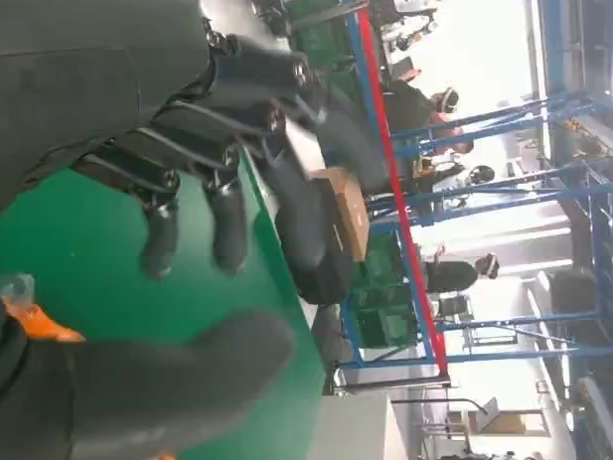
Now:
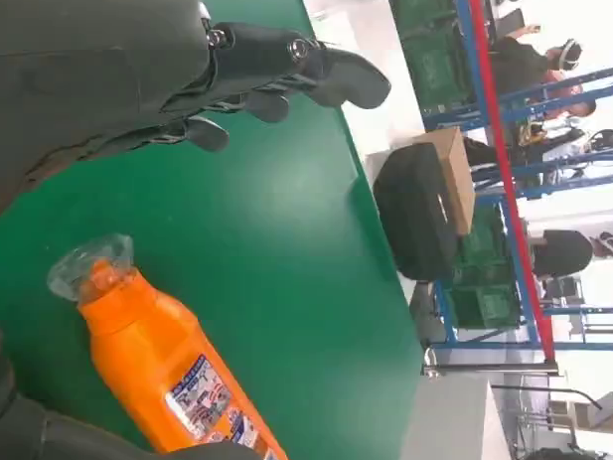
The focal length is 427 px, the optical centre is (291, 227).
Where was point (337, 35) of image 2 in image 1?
hidden
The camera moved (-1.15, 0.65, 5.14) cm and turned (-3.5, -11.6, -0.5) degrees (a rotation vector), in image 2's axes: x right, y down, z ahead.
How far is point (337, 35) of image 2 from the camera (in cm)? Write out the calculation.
Match in image 1: hidden, so can't triangulate
Estimated depth ~ 80.6 cm
